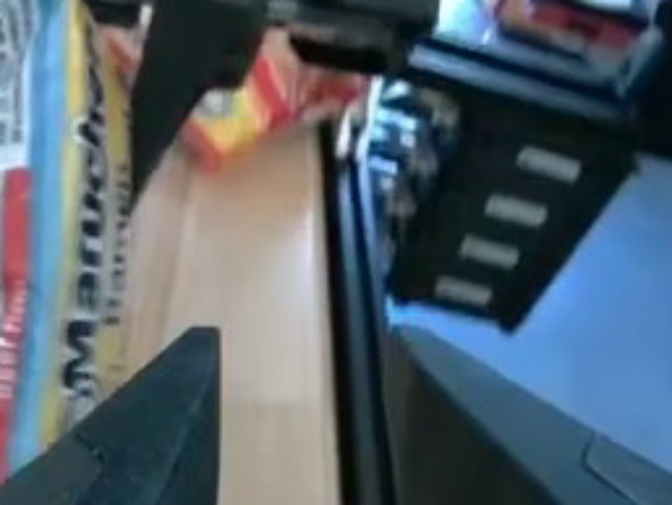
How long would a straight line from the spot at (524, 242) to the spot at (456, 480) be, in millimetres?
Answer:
I'd say 591 millimetres.
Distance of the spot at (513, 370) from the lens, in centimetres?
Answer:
Estimated at 169.2 centimetres.
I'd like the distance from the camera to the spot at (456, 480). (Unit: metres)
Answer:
Roughly 0.084 metres.
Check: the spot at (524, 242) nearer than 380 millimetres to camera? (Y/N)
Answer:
N
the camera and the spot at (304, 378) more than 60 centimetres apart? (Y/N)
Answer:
N
